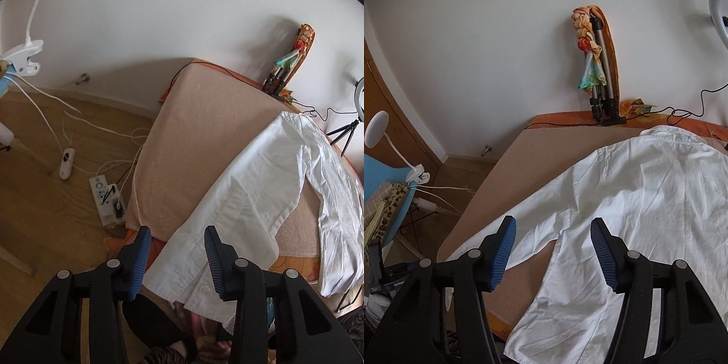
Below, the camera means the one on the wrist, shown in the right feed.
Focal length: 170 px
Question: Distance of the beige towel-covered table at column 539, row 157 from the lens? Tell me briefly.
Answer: 49.8 centimeters from the camera.

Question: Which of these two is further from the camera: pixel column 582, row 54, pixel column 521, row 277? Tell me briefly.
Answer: pixel column 582, row 54

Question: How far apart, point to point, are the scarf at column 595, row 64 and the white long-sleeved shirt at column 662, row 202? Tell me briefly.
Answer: Close to 32.4 centimeters.

